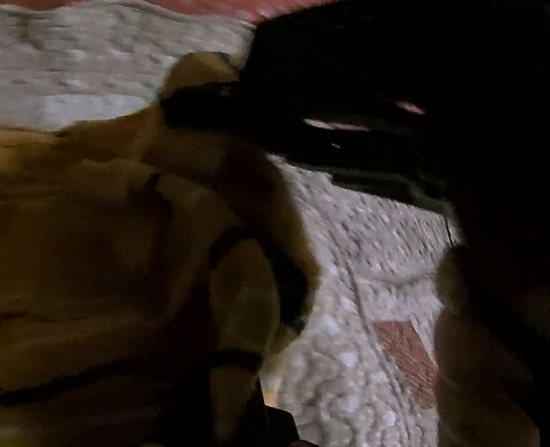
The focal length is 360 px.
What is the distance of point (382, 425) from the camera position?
199 millimetres

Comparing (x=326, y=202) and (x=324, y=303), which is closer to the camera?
(x=324, y=303)

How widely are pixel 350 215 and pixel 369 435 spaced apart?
21.9 cm

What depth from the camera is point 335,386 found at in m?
0.207

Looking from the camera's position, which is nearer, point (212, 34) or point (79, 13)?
point (79, 13)

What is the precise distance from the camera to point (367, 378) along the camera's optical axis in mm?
223

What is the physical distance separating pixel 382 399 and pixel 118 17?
36.9 centimetres

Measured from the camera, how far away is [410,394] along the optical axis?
0.237 metres

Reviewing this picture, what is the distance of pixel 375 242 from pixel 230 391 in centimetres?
29.5

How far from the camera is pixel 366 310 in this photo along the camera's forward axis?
273 millimetres

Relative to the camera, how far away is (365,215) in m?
0.387

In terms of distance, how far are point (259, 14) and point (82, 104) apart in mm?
197

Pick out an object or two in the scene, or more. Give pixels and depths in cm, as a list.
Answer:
- quilted beige blanket (351,267): 30.1 cm

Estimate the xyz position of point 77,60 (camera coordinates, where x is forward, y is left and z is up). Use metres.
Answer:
(0.257, 0.163, 0.152)

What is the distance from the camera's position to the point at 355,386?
214mm

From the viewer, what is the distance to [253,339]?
3.92 inches

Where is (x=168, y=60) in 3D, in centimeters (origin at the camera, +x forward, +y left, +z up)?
(30.0, 9.2, 15.6)

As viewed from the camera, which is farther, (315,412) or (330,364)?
(330,364)
